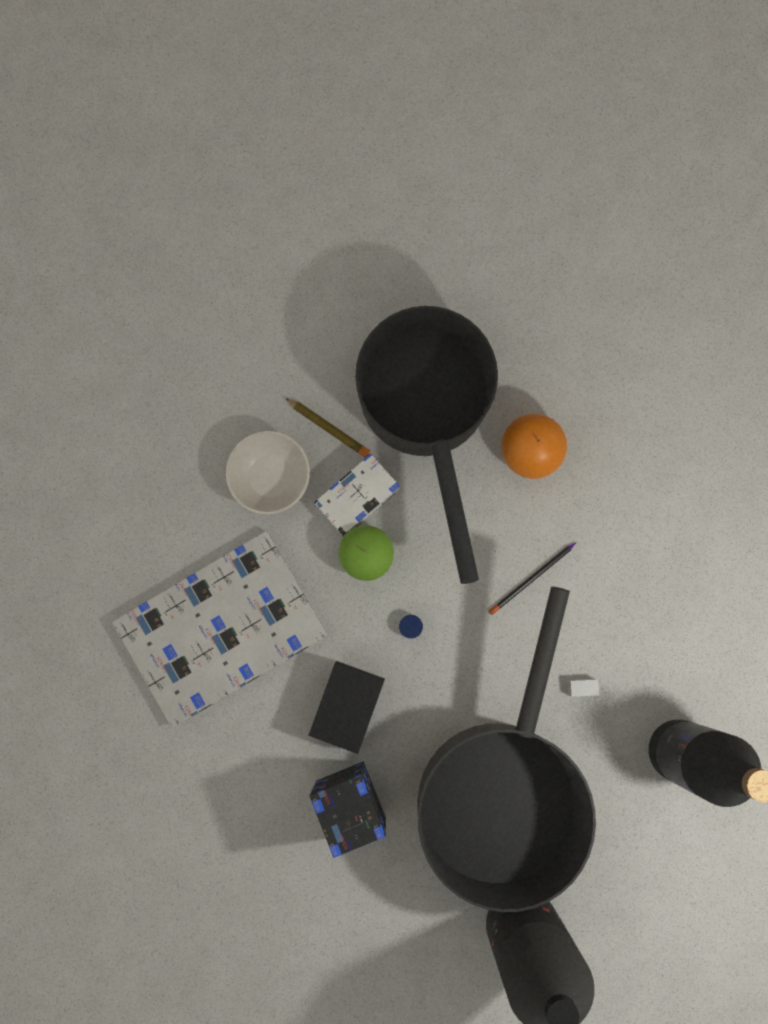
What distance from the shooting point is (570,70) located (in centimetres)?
142.7

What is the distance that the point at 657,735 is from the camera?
1.31m

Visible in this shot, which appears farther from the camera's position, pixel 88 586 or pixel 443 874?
pixel 88 586

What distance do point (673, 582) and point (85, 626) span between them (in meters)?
0.74

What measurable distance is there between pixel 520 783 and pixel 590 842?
136mm

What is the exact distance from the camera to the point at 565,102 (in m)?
1.42

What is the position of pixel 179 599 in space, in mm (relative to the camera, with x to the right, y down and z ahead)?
(-253, 108, 1341)

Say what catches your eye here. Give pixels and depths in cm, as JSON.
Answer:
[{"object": "block", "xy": [583, 687], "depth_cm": 131.7}, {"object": "cylinder", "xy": [411, 626], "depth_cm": 133.1}]

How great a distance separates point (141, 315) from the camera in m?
1.40

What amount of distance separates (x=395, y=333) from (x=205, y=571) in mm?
382

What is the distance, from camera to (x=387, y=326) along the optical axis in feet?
4.33

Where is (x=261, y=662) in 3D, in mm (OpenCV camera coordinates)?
(-151, 185, 1332)

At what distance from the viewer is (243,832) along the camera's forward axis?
1326mm

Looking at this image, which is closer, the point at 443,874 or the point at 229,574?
the point at 443,874

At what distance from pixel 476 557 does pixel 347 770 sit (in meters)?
0.30

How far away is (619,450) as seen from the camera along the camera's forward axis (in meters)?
1.37

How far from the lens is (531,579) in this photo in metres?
1.35
